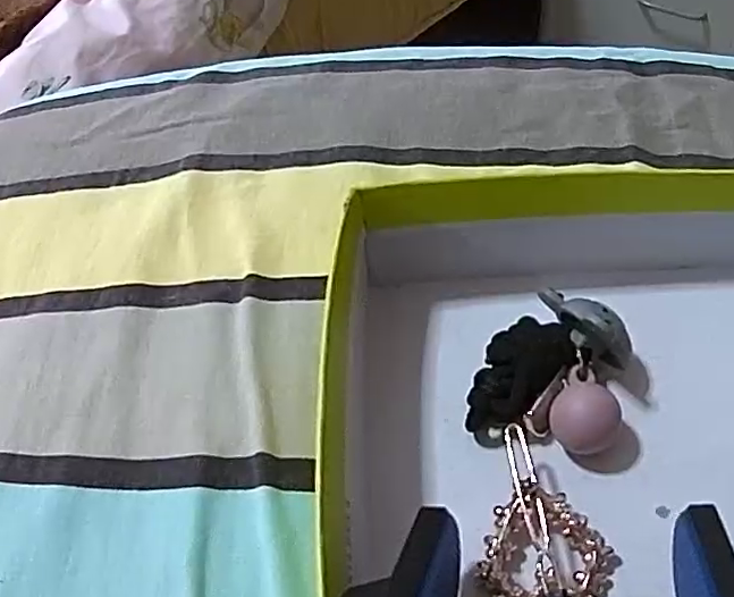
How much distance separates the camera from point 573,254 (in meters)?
0.170

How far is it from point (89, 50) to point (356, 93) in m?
0.261

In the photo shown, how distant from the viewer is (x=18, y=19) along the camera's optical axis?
43.2 centimetres

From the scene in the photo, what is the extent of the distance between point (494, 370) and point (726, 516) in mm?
60

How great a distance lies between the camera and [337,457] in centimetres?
12.5

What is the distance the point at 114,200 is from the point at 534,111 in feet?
0.466

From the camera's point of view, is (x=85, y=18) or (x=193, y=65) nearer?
(x=85, y=18)

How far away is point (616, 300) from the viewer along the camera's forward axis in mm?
168

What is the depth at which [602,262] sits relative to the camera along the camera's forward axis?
0.560 ft

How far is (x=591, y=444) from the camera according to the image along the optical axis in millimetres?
139

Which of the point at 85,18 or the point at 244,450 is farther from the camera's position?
the point at 85,18

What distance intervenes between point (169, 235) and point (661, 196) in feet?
0.456

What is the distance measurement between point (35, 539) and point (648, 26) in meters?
0.977

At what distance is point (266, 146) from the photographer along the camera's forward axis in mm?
224

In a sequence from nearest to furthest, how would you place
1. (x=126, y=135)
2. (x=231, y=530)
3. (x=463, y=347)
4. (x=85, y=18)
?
(x=231, y=530) → (x=463, y=347) → (x=126, y=135) → (x=85, y=18)

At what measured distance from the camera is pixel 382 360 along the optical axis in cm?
16.4

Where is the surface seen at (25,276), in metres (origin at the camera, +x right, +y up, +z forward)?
(-0.111, 0.008, 0.204)

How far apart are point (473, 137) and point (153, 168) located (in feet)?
0.350

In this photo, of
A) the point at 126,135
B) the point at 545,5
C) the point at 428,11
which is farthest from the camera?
the point at 545,5

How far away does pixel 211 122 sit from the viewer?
9.34 inches

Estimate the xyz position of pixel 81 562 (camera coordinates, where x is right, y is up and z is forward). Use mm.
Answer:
(-70, -58, 145)

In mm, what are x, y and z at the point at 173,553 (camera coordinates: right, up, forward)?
(-45, -54, 144)
